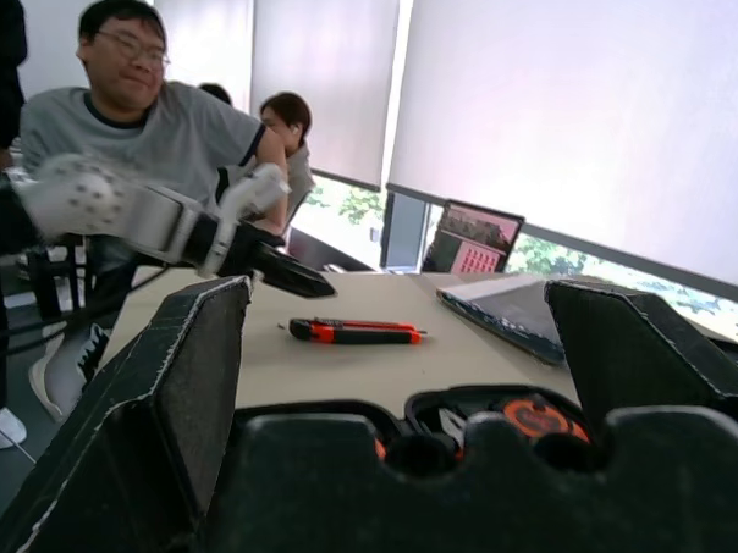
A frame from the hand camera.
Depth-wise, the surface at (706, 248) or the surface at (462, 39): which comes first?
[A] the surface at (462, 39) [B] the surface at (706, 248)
[B] the surface at (706, 248)
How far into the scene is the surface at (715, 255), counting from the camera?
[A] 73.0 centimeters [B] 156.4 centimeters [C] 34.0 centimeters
[A] 73.0 centimeters
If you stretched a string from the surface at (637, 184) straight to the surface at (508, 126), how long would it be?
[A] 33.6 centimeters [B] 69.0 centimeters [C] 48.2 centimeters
[A] 33.6 centimeters
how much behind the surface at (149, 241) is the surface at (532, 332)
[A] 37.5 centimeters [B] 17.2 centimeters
[B] 17.2 centimeters
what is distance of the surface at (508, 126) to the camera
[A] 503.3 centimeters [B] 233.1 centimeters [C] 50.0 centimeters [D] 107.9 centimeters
[D] 107.9 centimeters
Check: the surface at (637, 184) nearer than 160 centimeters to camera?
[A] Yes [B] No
[A] Yes
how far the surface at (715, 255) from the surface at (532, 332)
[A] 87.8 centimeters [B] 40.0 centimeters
[B] 40.0 centimeters
